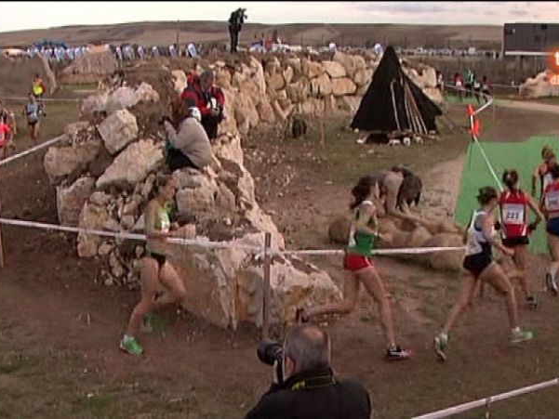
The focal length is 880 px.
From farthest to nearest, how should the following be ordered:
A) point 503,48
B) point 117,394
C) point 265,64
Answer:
point 503,48, point 265,64, point 117,394

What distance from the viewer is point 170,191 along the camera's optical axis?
24.9 ft

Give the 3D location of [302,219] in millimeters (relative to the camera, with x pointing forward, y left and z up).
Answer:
(12686, -335, -147)

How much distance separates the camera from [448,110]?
99.2 ft

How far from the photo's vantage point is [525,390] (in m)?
5.75

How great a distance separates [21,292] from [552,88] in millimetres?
32386

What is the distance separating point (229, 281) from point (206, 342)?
0.59 m

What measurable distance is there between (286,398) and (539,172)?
25.7 ft

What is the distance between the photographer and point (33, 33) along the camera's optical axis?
6252 mm

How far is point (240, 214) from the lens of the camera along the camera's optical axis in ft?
30.1

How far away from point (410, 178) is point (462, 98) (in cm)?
2466

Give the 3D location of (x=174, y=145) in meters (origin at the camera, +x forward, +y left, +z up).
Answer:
(9.37, 1.12, 0.68)

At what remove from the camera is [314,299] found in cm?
815

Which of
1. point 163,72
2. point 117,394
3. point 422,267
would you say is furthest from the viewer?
point 163,72

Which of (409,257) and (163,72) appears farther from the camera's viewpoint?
(163,72)

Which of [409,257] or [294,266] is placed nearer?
[294,266]

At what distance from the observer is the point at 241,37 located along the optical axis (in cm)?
2380

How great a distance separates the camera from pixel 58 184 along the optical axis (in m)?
11.0

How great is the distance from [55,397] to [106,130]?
4.88 m

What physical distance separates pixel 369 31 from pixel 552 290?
19.0m

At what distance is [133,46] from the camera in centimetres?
1431

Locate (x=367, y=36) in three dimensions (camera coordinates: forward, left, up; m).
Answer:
(31.36, -3.15, 6.16)
